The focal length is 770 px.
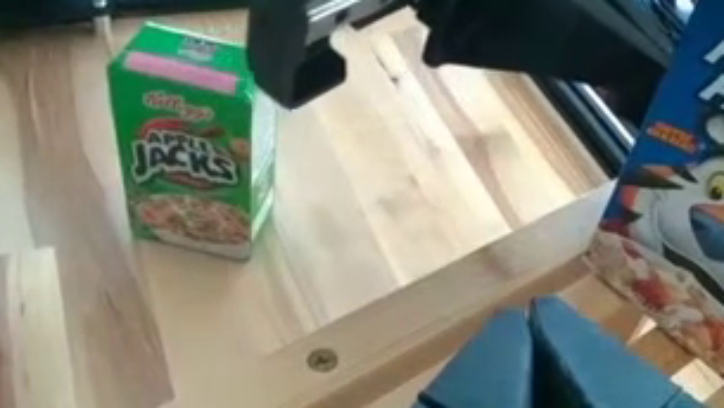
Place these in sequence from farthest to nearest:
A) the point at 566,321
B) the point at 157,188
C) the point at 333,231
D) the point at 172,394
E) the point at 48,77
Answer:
the point at 48,77, the point at 333,231, the point at 157,188, the point at 172,394, the point at 566,321

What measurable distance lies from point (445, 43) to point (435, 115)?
334 mm

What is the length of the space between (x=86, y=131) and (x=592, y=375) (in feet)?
1.629

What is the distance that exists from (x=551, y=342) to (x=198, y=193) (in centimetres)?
36.0

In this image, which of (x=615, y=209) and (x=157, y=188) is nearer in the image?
(x=615, y=209)

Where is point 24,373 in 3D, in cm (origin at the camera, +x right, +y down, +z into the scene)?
(-16.3, 8.3, 40.1)

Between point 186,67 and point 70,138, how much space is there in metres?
0.171

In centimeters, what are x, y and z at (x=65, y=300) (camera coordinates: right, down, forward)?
(-15.6, 5.1, 43.2)

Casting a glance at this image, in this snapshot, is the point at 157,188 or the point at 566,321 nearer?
the point at 566,321

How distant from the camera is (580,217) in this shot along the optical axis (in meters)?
0.272

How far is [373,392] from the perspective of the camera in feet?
0.712

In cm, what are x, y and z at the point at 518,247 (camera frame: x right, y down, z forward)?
(5.4, 1.5, 26.0)

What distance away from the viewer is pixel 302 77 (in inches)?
9.18

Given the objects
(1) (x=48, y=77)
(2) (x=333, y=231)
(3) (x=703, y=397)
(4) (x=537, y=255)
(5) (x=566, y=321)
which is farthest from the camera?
(1) (x=48, y=77)

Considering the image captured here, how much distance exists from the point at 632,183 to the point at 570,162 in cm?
33.3

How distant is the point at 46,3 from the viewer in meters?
0.581

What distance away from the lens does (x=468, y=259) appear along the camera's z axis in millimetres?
254

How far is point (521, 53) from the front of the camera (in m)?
0.241

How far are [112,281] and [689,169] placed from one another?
33.2cm

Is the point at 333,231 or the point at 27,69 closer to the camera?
the point at 333,231

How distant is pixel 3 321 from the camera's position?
42.0 centimetres

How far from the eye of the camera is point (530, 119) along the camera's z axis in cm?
58.1

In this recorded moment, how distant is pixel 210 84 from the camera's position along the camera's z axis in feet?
1.240
